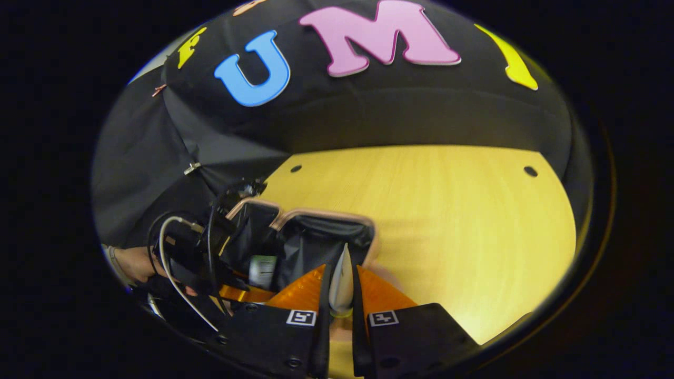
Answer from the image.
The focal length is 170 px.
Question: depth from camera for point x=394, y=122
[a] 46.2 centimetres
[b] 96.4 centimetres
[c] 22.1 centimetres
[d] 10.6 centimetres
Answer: [a] 46.2 centimetres

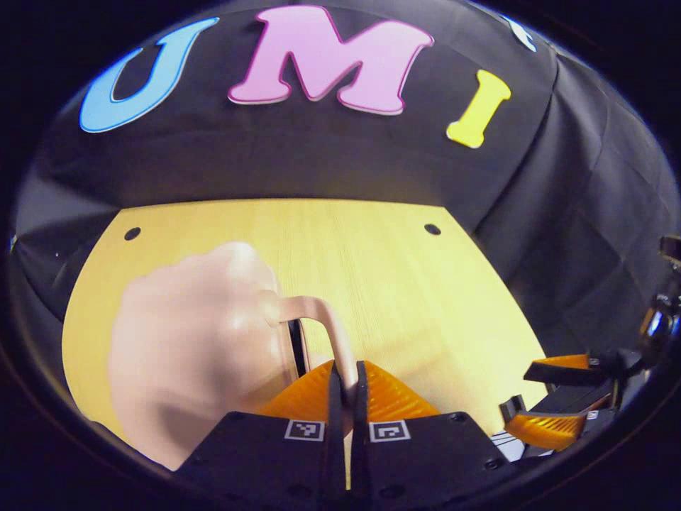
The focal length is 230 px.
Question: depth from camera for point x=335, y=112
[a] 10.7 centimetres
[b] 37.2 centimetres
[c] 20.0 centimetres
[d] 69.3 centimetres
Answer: [b] 37.2 centimetres

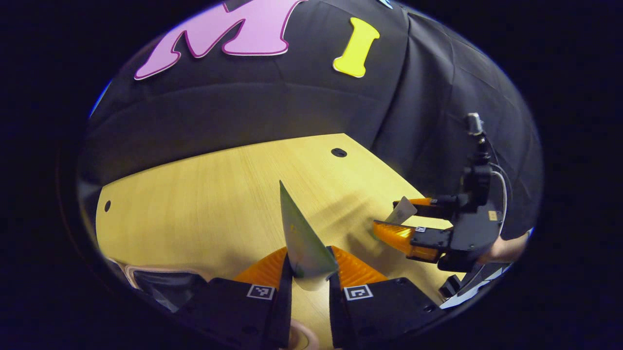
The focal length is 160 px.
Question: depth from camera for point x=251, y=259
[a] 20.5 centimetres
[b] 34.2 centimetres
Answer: [a] 20.5 centimetres

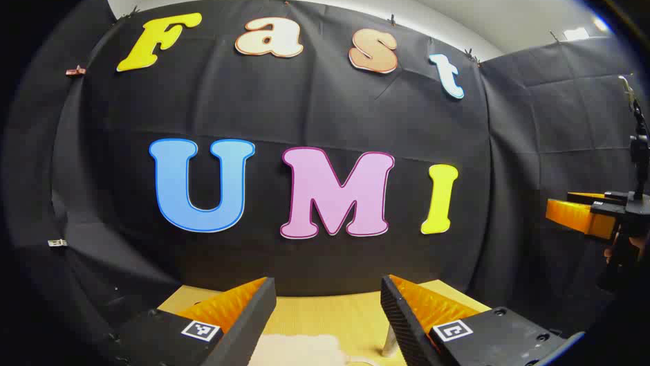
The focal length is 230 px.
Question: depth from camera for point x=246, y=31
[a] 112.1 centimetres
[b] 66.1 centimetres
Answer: [b] 66.1 centimetres

